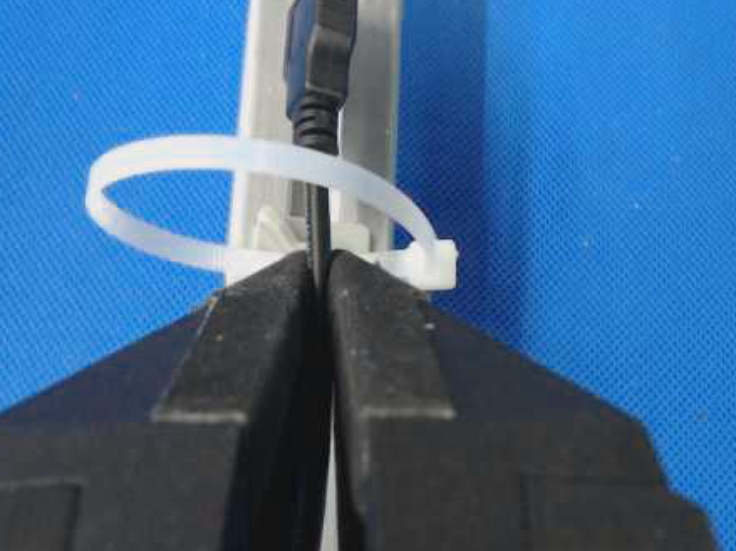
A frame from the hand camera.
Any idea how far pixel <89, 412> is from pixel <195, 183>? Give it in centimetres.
14.7 cm.
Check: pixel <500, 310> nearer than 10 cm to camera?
No.
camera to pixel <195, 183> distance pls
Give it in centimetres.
22.5 cm.
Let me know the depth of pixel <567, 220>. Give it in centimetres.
23.0 cm.
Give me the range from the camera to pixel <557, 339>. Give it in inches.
8.7 in.
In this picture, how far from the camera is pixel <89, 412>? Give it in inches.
3.2 in.
